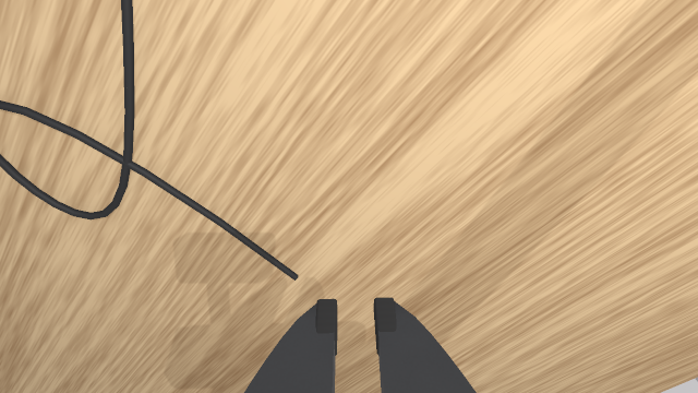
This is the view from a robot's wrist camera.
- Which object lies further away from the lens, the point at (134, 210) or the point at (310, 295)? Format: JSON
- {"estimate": "point at (310, 295)"}
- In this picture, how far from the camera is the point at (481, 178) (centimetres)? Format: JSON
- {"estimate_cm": 24.2}
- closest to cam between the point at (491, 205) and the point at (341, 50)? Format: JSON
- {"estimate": "point at (341, 50)"}
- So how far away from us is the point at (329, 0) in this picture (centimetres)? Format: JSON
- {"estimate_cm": 18.2}
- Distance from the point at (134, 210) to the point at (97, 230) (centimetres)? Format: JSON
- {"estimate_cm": 3.6}
